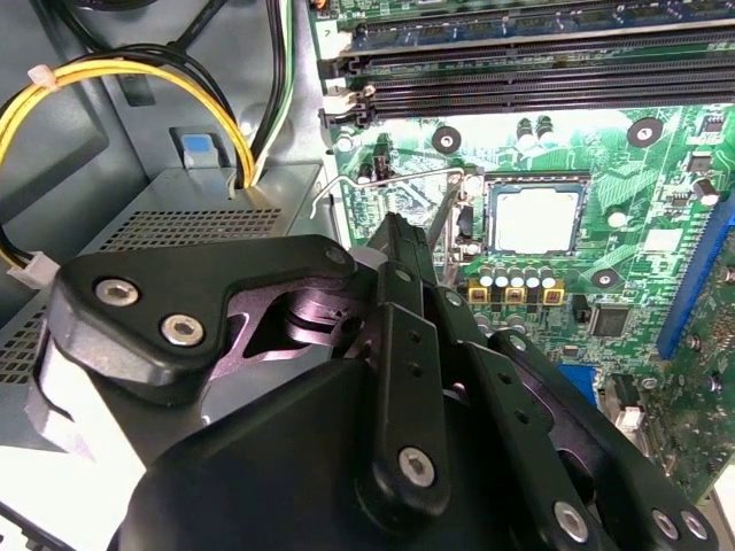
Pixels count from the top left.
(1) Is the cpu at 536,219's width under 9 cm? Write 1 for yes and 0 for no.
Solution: 1
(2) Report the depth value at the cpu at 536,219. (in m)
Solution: about 0.199 m
